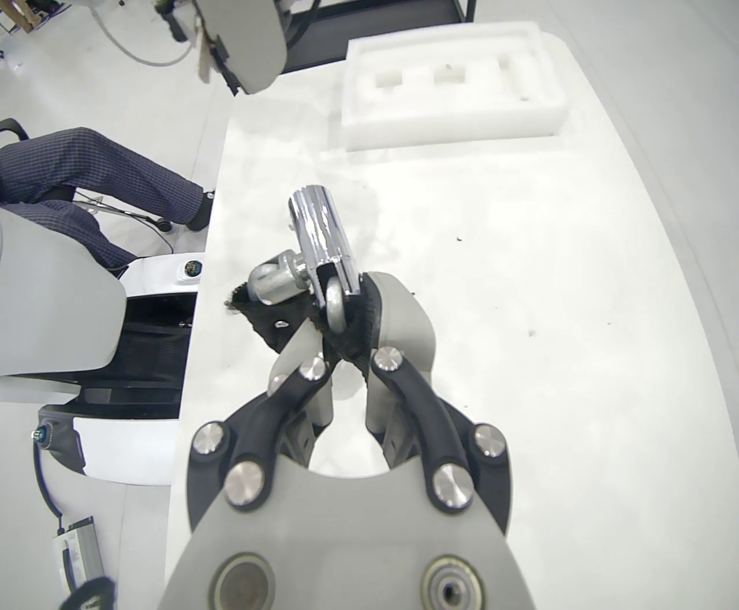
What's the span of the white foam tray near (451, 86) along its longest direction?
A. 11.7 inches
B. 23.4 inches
A
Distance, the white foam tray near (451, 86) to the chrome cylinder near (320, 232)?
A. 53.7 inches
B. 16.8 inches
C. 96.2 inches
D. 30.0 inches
B
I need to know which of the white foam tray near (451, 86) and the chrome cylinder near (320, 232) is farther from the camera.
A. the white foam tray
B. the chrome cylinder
A
